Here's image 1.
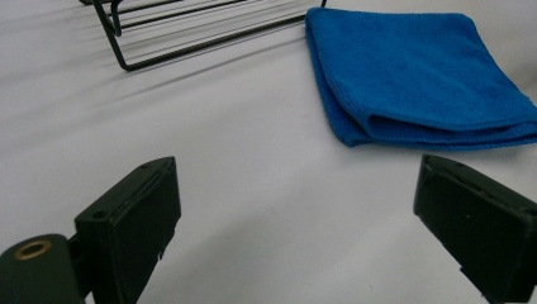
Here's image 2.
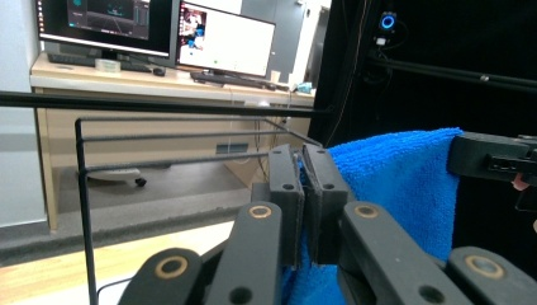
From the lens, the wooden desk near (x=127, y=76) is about 1.24 m away.
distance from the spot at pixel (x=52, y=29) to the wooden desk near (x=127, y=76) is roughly 0.46 m
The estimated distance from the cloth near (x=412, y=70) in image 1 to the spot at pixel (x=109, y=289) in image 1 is 0.24 m.
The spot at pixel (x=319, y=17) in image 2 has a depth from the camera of 5.70 m.
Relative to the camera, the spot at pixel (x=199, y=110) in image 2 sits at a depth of 1.10 m.
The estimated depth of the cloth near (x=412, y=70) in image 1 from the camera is 0.22 m.
